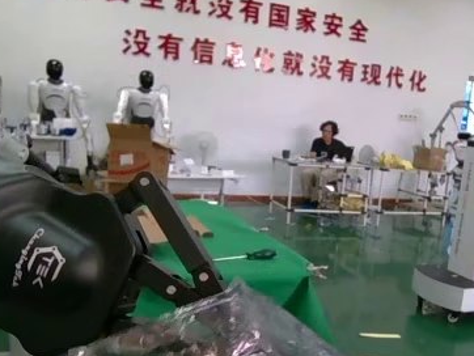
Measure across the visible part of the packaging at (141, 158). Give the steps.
Actual span ≈ 41.0 cm
Edge pixels: (108, 157), (171, 159)
Apparent span = sqrt((171 - 108)^2 + (159 - 157)^2) = 63 px
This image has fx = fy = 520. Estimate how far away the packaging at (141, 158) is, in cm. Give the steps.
Distance from the camera = focal length * actual span / apparent span = 520 * 41.0 / 63 = 338.4 cm
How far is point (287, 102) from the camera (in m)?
6.123
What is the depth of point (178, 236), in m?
0.237
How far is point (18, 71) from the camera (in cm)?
503.6
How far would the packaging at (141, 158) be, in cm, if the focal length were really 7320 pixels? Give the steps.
Distance from the camera = focal length * actual span / apparent span = 7320 * 41.0 / 63 = 4763.8 cm
